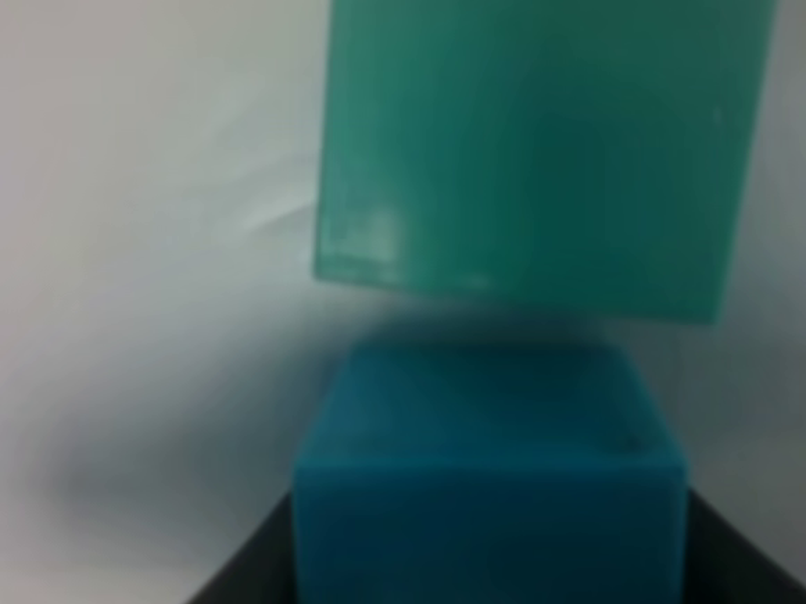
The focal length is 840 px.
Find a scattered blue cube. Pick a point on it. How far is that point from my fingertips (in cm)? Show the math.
Where the fingertips would meet: at (464, 514), depth: about 12.0 cm
Scattered blue cube: at (486, 485), depth: about 9.8 cm
Ahead = object depth - fingertip depth = 9.8 - 12.0 = -2.2 cm
Right of the fingertips: about 0.2 cm
Down from the fingertips: about -0.9 cm
Distance = sqrt(ahead^2 + right^2 + down^2) = sqrt((-2.2)^2 + 0.2^2 + (-0.9)^2) = 2.4 cm
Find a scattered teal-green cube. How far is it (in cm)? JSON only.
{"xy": [541, 136], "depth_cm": 9.5}
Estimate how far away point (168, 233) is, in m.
0.129
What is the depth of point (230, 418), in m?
0.134
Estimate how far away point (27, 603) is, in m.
0.141
